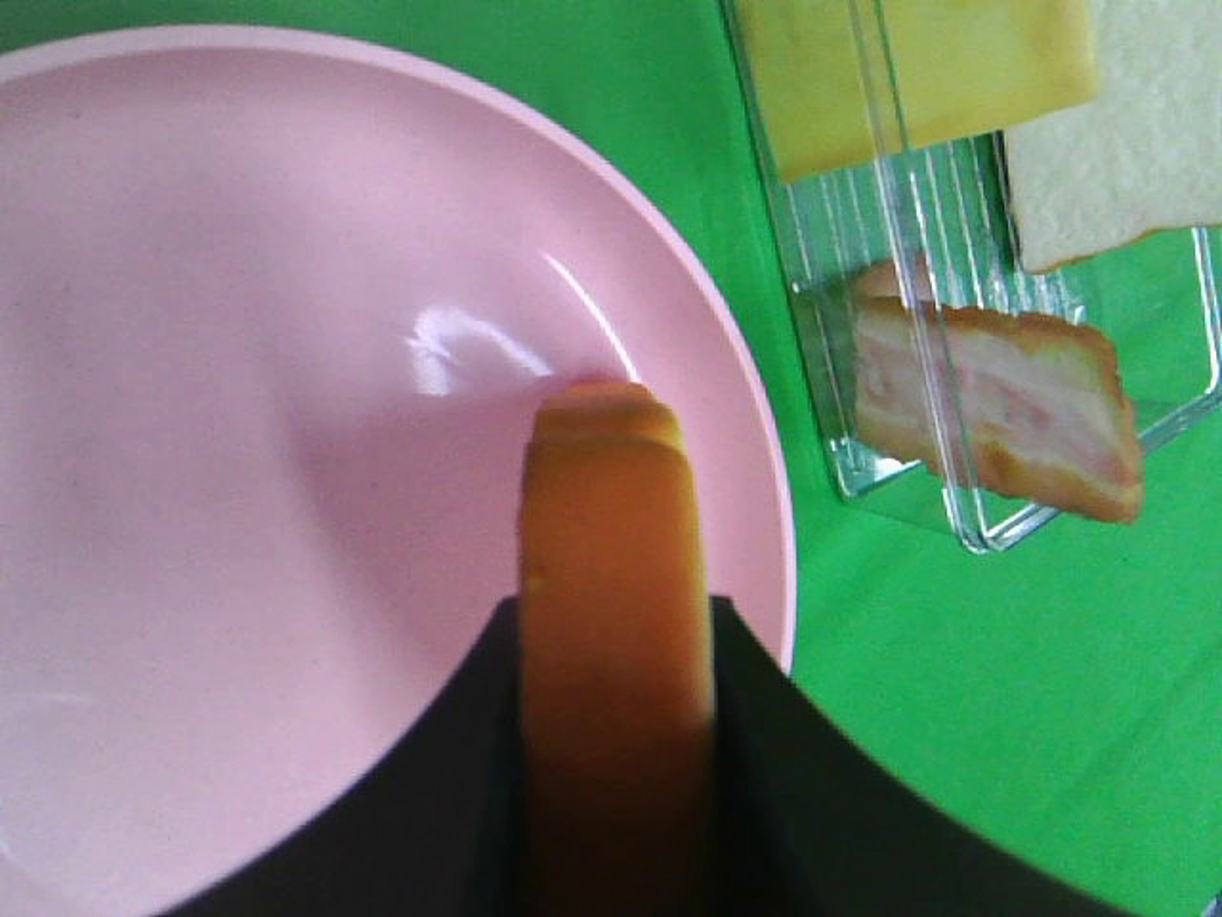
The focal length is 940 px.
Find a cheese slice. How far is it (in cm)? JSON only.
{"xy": [617, 640], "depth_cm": 8.7}
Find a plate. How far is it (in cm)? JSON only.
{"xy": [308, 266], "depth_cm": 17.9}
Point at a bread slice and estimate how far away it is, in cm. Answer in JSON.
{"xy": [1110, 170], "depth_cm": 27.8}
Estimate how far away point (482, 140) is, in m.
0.178
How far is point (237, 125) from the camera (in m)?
0.162
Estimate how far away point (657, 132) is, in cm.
23.4
